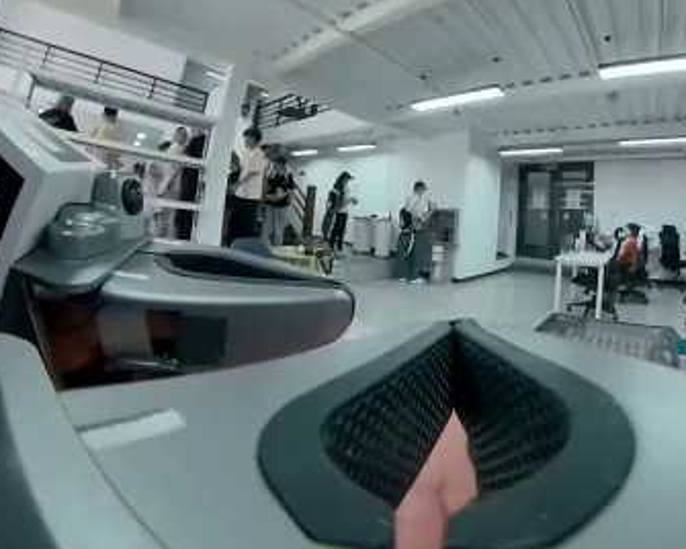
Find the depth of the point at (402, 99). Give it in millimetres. Around 4081 millimetres.
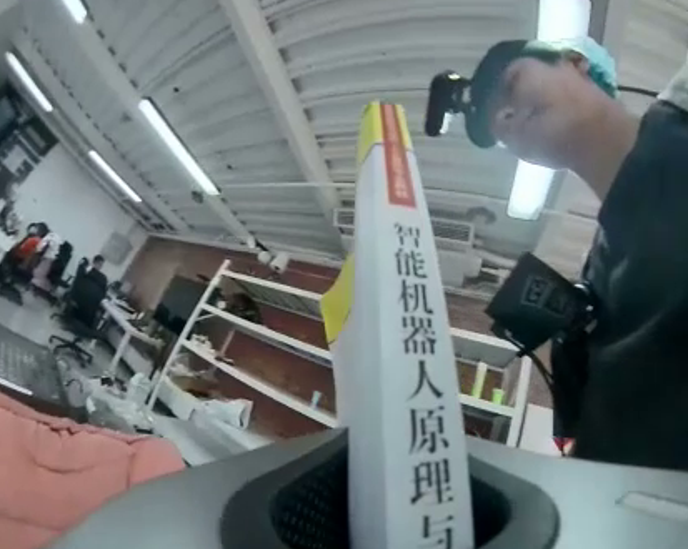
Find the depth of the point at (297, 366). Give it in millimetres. Around 2541 millimetres.
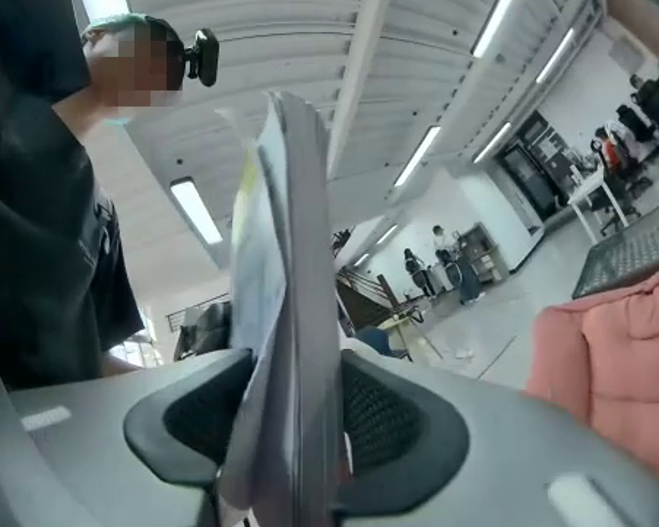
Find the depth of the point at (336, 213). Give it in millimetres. Around 4529 millimetres.
